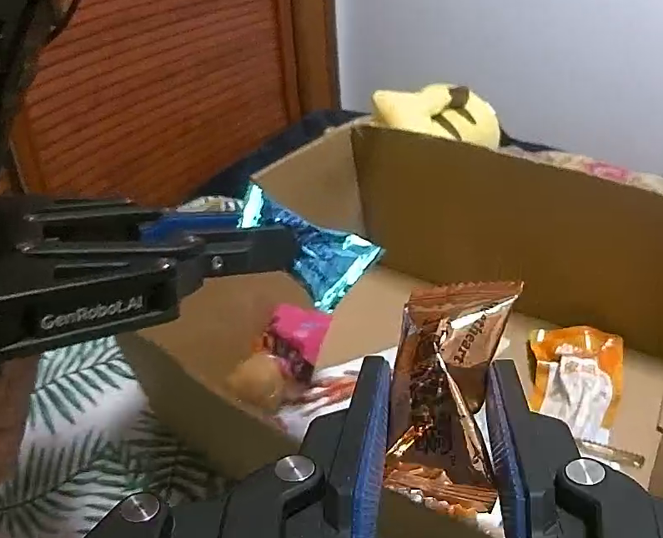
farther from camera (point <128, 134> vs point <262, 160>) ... Point <262, 160>.
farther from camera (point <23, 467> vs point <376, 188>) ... Point <376, 188>.
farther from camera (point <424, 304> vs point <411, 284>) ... Point <411, 284>.
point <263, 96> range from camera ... 116.8cm.
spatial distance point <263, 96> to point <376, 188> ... 86.5cm.
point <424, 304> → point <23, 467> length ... 32.5cm.
